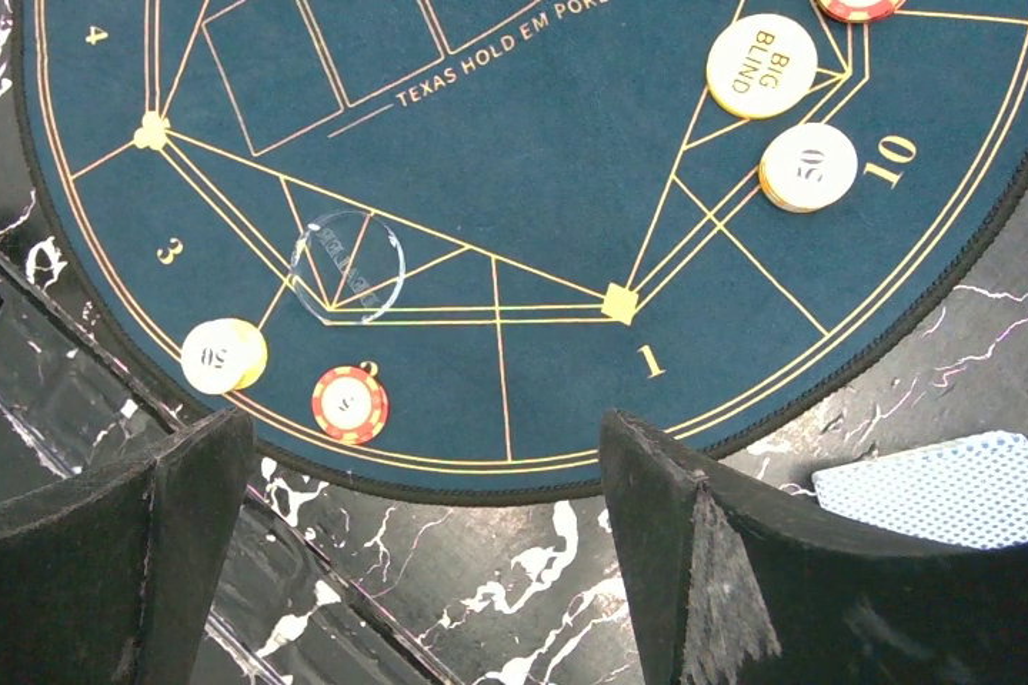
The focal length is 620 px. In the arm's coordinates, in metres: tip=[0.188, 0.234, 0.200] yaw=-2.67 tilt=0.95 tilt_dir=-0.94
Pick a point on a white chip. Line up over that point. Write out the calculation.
White chip: at (761, 64)
Where the gripper would land: (510, 400)
Offset right in the picture ≈ 0.128 m
Offset up in the picture ≈ 0.164 m
Picture right, in the arm's axes = (cos(yaw), sin(yaw)) = (cos(-2.67), sin(-2.67)) = (-0.891, -0.454)
Picture up, in the arm's axes = (-sin(yaw), cos(yaw)) = (0.454, -0.891)
Move = offset right · picture right + offset up · picture up = 0.128 · (-0.891, -0.454) + 0.164 · (0.454, -0.891) = (-0.040, -0.204) m
Target = tip + move = (0.188, 0.234) + (-0.040, -0.204) = (0.148, 0.030) m
Distance to move = √((-0.040)² + (-0.204)²) = 0.208 m
Lined up to begin with (within 0.02 m)? 0.208 ≥ 0.02, so no
